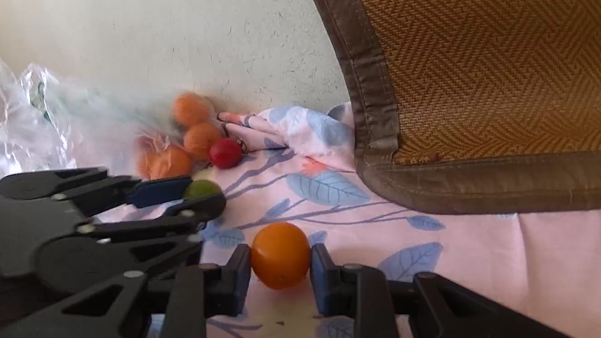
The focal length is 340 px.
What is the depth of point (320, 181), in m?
0.237
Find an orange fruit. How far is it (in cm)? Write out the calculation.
Pixel: (280, 255)
Edge pixels: (280, 222), (280, 290)
Size in the image = 290 - 222 = 68 px
Physical size ≈ 2.9 cm
Distance = focal length * physical size / size in the image = 340 * 2.9 / 68 = 14.5 cm
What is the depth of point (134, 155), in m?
0.318
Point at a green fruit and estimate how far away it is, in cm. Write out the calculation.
Pixel: (200, 189)
Edge pixels: (184, 192), (216, 185)
Size in the image = sqrt((216 - 184)^2 + (192 - 185)^2) = 33 px
Physical size ≈ 2.4 cm
Distance = focal length * physical size / size in the image = 340 * 2.4 / 33 = 24.7 cm
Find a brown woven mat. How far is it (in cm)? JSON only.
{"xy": [491, 39], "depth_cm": 17.7}
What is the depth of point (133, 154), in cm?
31.9
